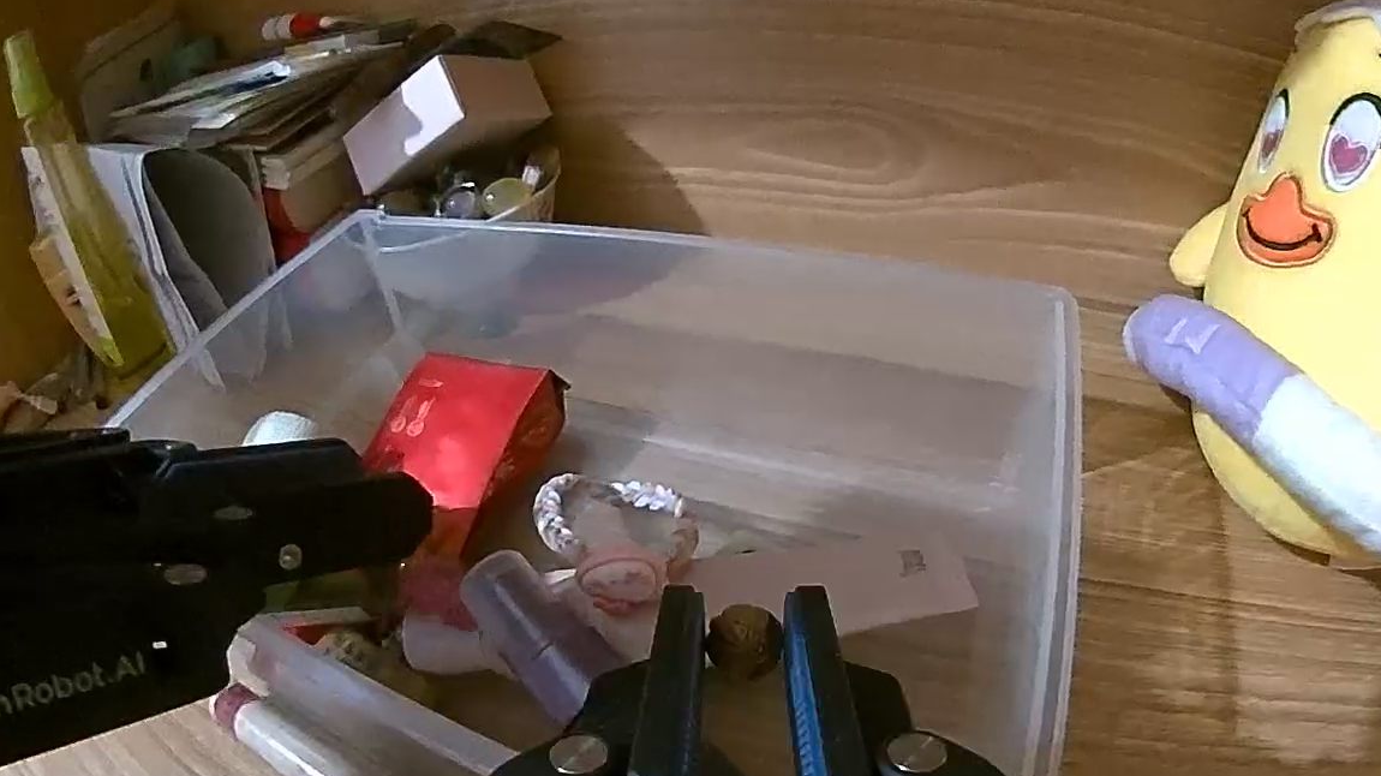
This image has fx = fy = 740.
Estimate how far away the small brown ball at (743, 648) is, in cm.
12.7
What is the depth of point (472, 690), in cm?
18.4
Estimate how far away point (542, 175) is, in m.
0.309
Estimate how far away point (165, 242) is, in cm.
25.2
